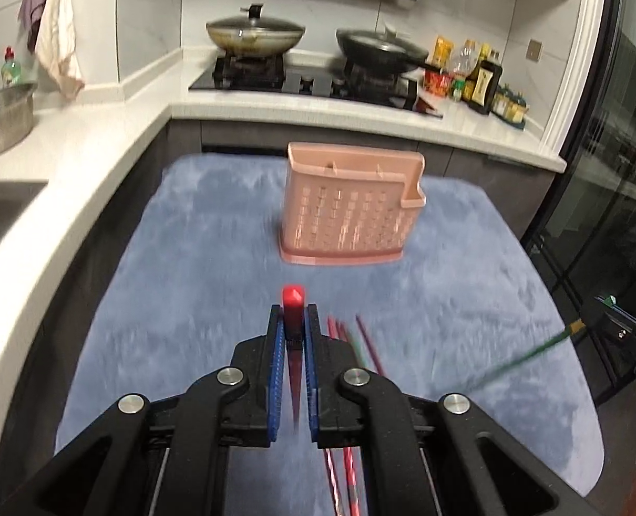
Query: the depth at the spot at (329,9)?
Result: It's 99 cm away.
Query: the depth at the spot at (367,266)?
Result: It's 46 cm away.
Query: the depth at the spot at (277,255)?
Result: It's 45 cm away.
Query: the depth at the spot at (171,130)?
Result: It's 73 cm away.
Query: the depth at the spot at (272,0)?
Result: It's 94 cm away.
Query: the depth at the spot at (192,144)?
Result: It's 77 cm away.
